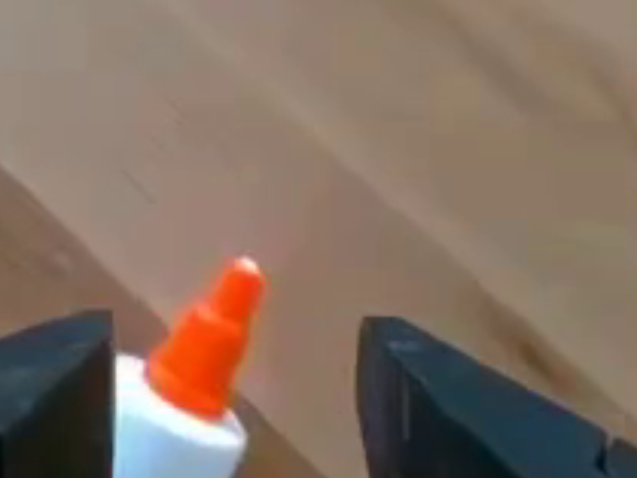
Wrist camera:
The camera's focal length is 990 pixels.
Prompt: Report the depth value at point (x=452, y=117). Reply in plain English.
Response: It's roughly 179 mm from the lens.

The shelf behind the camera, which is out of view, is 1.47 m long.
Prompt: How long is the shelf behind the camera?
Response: The shelf is 1.47 m long.

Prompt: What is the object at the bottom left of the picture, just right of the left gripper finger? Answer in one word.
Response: Bottle

Prompt: Guess how far the orange-red cap at (x=187, y=397) is from the lens. Reply in plain English.
Response: It's about 164 mm away.

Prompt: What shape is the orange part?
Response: It is roughly a cone that narrows in steps to a rounded tip.

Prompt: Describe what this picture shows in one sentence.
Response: A white bottle with an orange tip sits between two dark gripper fingers above a light wooden surface.

Prompt: Find the distance between point (x=44, y=415) and point (x=464, y=101). Reply in plain English.
Response: Straight line: 117 mm.

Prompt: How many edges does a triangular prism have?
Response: A triangular prism has nine edges.

Prompt: Estimate the real-world distance between the orange-red cap at (x=187, y=397) and point (x=147, y=28). Reply in plain English.
Response: I get 70 mm.

